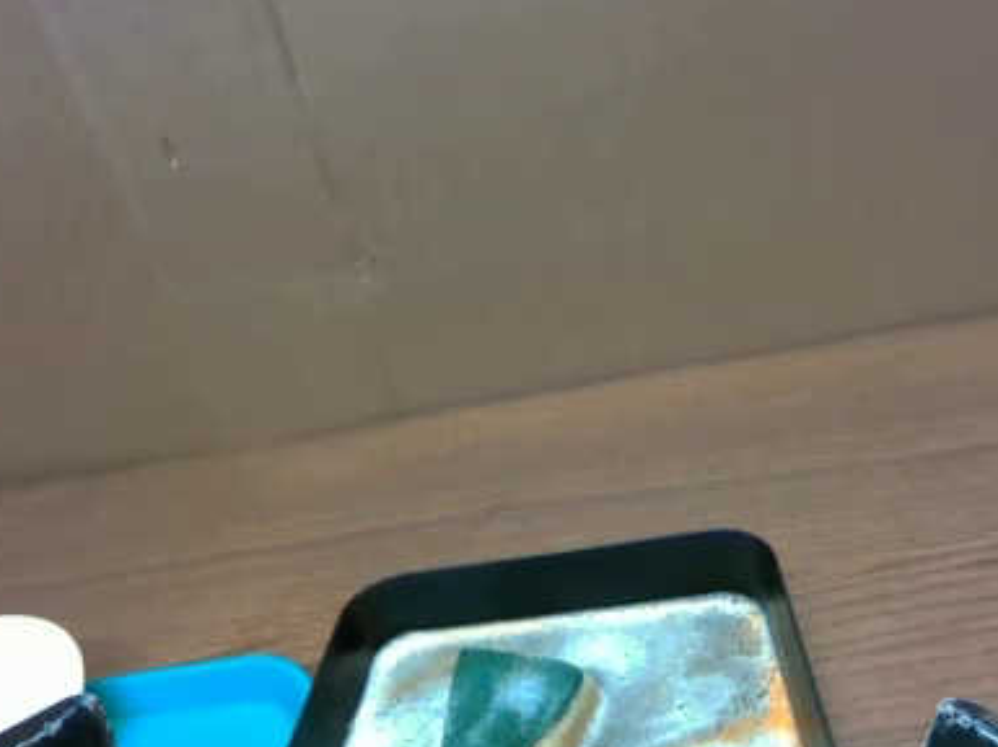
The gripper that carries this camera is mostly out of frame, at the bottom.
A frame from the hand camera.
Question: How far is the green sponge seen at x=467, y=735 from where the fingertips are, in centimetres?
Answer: Close to 21.3 centimeters.

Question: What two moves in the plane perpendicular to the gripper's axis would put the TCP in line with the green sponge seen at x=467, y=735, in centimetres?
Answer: Move 1.7 centimeters to the left and 14.8 centimeters down.

